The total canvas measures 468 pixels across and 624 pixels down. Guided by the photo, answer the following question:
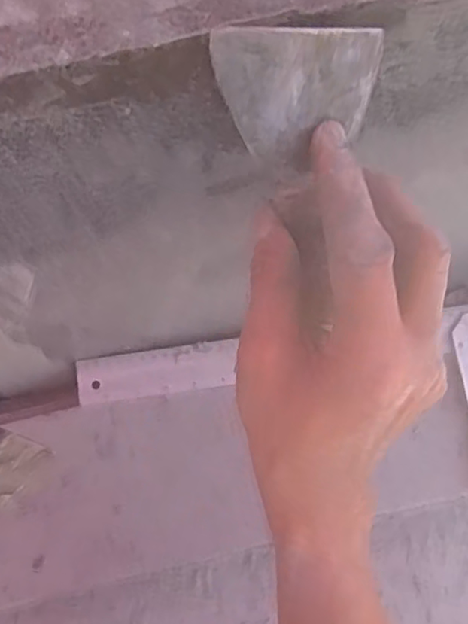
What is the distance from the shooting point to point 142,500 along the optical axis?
48.8cm

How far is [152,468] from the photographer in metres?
0.49

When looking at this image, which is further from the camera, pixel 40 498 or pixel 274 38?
pixel 40 498

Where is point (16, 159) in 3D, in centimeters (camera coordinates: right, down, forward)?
(-9.1, -6.3, 25.0)

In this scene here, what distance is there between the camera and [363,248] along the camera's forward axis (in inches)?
8.84

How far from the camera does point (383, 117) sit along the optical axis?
0.969 feet

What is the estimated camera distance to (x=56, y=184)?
0.27 m

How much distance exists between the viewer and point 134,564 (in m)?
0.48

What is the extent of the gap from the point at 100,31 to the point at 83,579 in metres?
0.41

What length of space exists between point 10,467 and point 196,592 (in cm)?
29.5

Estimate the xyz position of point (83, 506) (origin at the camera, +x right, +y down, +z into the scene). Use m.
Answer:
(-0.126, 0.162, 0.481)

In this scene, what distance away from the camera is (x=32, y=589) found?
0.46 m

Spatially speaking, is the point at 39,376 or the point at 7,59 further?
the point at 39,376

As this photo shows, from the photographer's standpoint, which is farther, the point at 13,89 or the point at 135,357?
the point at 135,357

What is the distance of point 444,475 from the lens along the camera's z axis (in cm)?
50.0

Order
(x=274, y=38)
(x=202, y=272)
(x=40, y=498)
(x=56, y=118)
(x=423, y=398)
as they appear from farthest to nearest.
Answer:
(x=40, y=498) → (x=202, y=272) → (x=423, y=398) → (x=56, y=118) → (x=274, y=38)

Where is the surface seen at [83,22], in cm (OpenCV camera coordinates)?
(-5.4, -10.3, 21.9)

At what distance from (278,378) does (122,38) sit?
144 mm

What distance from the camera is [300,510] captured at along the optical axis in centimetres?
26.9

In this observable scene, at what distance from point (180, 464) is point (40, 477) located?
11.8 cm

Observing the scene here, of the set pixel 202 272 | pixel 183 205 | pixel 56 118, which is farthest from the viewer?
pixel 202 272

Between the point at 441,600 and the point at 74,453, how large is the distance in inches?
14.10

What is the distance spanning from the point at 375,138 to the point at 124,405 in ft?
0.99
